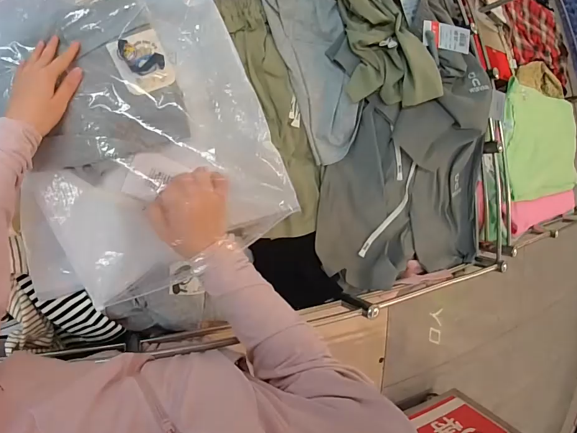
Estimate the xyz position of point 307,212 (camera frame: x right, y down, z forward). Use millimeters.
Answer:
(33, -7, 665)

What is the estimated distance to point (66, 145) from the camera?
38.1cm

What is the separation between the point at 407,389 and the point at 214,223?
71.47 inches

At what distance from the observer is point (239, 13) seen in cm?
53.6

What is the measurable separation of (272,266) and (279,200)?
167 mm

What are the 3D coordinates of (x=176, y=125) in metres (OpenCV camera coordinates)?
(-0.136, -0.115, 0.457)

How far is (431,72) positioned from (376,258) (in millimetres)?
335

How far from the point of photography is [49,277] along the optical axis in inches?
17.32

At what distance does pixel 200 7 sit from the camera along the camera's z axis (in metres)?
0.439

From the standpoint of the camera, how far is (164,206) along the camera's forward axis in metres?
0.437

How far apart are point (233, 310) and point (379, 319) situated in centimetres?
134.8

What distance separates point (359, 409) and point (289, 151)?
43.6cm

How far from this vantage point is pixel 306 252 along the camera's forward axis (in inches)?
25.86

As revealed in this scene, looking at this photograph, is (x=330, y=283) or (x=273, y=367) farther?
(x=330, y=283)

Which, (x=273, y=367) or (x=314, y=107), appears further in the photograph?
(x=314, y=107)

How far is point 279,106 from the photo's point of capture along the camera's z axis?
597mm

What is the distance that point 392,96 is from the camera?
23.07 inches

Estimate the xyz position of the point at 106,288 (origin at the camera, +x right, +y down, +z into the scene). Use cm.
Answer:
(-23.9, 9.7, 46.0)

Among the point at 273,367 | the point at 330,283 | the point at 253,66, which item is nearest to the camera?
the point at 273,367

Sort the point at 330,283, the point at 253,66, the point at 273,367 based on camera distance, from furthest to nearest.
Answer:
the point at 330,283 → the point at 253,66 → the point at 273,367

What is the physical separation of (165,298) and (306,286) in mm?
247

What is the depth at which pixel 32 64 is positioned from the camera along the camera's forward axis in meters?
0.347
